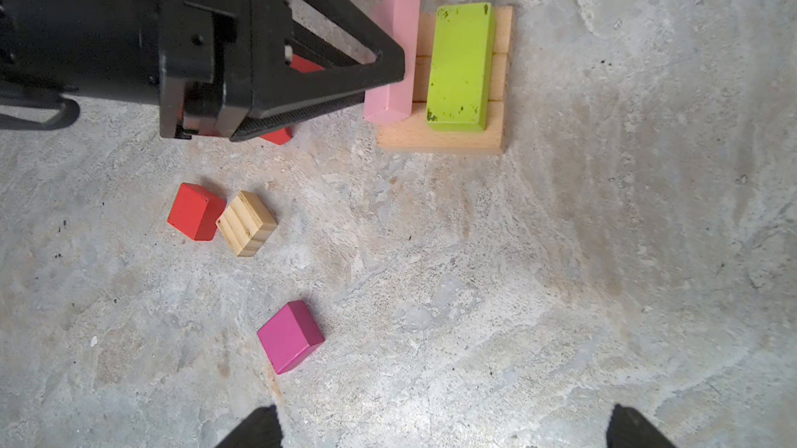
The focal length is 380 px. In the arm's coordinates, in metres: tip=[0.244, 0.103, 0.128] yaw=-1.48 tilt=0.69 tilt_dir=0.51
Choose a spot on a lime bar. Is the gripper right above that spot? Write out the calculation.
Lime bar: at (459, 85)
Where the gripper would land: (508, 346)
Offset right in the picture ≈ -0.016 m
Offset up in the picture ≈ 0.127 m
Picture right, in the arm's axes = (cos(yaw), sin(yaw)) = (cos(-1.48), sin(-1.48)) = (0.091, -0.996)
Picture up, in the arm's axes = (-sin(yaw), cos(yaw)) = (0.996, 0.091)
Move = offset right × picture right + offset up × picture up = -0.016 × (0.091, -0.996) + 0.127 × (0.996, 0.091) = (0.125, 0.027) m
Target = tip + move = (0.244, 0.103) + (0.125, 0.027) = (0.369, 0.130) m
Distance to move = √(0.125² + 0.027²) = 0.128 m
Lined up (within 0.02 m)? 0.128 ≥ 0.02, so no
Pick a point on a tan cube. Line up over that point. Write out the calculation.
Tan cube: at (245, 223)
Where the gripper would land: (508, 346)
Offset right in the picture ≈ -0.168 m
Offset up in the picture ≈ 0.070 m
Picture right, in the arm's axes = (cos(yaw), sin(yaw)) = (cos(-1.48), sin(-1.48)) = (0.091, -0.996)
Picture up, in the arm's axes = (-sin(yaw), cos(yaw)) = (0.996, 0.091)
Move = offset right × picture right + offset up × picture up = -0.168 × (0.091, -0.996) + 0.070 × (0.996, 0.091) = (0.054, 0.174) m
Target = tip + move = (0.244, 0.103) + (0.054, 0.174) = (0.298, 0.277) m
Distance to move = √(0.054² + 0.174²) = 0.182 m
Lined up before the move (within 0.02 m)? 0.182 ≥ 0.02, so no
